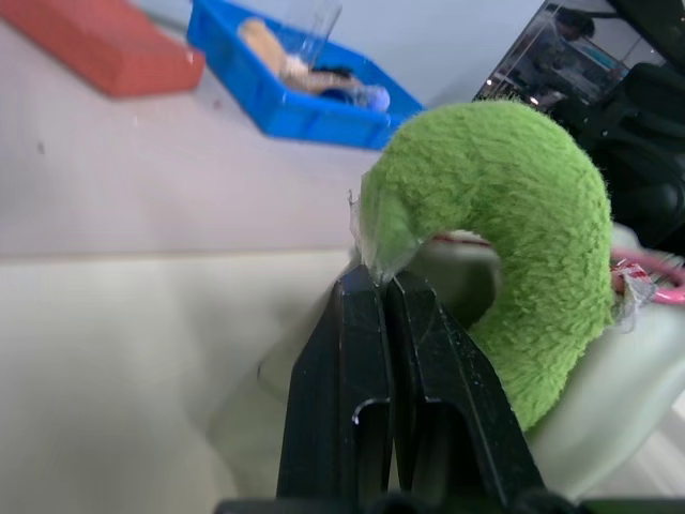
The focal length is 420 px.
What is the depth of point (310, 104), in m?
0.451
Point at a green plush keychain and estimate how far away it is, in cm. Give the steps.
Pixel: (503, 226)
Endpoints: (398, 128), (598, 336)
Apparent size = √((598 − 398)² + (336 − 128)²) = 289 px
Actual size ≈ 5.8 cm
Depth = focal length × actual size ÷ apparent size = 420 × 5.8 ÷ 289 = 8.4 cm
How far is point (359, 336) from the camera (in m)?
0.069
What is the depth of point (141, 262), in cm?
25.7
